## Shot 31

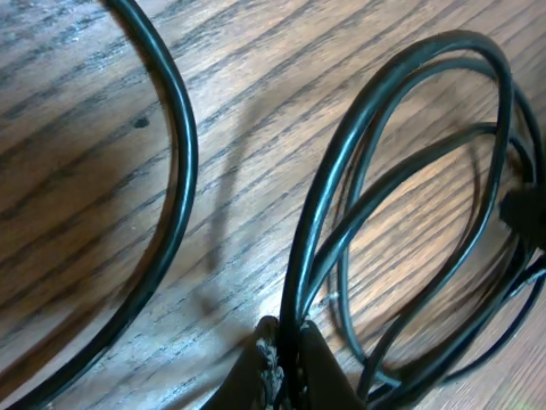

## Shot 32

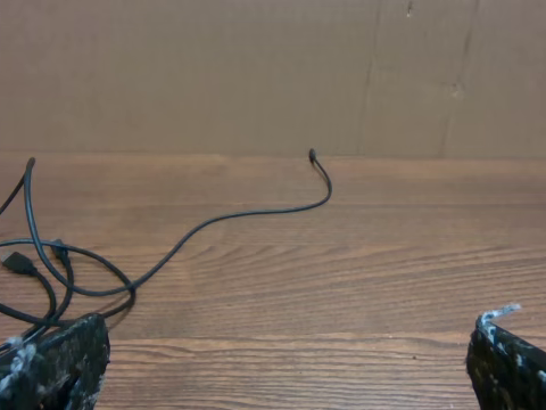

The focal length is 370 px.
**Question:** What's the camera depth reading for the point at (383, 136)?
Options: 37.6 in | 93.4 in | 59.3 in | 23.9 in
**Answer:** 23.9 in

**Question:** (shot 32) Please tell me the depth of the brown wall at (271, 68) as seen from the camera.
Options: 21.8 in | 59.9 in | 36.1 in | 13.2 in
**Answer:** 21.8 in

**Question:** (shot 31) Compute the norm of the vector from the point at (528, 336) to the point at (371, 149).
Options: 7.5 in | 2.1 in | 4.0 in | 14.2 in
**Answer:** 7.5 in

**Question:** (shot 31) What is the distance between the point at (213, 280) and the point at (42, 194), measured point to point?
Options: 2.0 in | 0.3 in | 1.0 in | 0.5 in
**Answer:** 2.0 in

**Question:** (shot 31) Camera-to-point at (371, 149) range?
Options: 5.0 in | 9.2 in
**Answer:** 5.0 in

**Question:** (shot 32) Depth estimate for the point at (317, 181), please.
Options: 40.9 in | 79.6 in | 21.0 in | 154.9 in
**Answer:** 21.0 in

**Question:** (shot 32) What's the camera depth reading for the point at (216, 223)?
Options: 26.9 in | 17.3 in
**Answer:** 17.3 in

